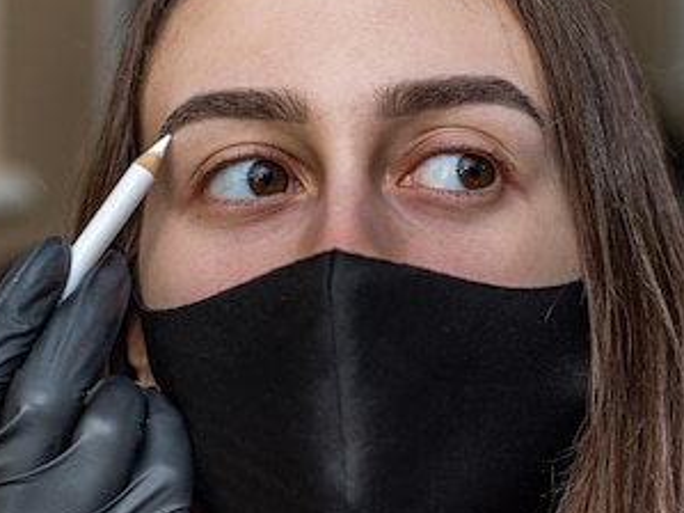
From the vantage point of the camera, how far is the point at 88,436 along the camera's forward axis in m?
0.81

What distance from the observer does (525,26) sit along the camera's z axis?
94cm

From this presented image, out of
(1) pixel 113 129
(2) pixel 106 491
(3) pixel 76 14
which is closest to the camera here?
(2) pixel 106 491

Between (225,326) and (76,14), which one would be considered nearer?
(225,326)

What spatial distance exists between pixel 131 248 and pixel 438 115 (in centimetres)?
20

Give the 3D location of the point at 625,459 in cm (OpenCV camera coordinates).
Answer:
(15, 11, 91)

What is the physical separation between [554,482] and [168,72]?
1.04 ft

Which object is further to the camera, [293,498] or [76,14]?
[76,14]

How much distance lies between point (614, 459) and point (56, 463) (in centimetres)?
30

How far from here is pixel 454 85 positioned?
0.90m

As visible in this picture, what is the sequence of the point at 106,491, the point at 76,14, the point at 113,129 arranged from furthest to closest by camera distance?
the point at 76,14, the point at 113,129, the point at 106,491

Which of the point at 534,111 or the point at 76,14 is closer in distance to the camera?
the point at 534,111

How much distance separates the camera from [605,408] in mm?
911

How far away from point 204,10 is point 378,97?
14cm

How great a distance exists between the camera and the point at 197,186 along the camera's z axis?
3.11 feet

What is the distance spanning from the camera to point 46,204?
10.6 feet

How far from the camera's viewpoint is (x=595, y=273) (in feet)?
3.02

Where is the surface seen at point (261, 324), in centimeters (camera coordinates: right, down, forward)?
(-4, 4, 89)

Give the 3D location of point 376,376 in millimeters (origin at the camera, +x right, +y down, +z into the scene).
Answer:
(17, 60, 862)

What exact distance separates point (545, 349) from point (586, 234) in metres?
0.07

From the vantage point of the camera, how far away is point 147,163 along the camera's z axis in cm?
90

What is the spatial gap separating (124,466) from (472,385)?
0.61ft

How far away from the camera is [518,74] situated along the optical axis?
93 cm
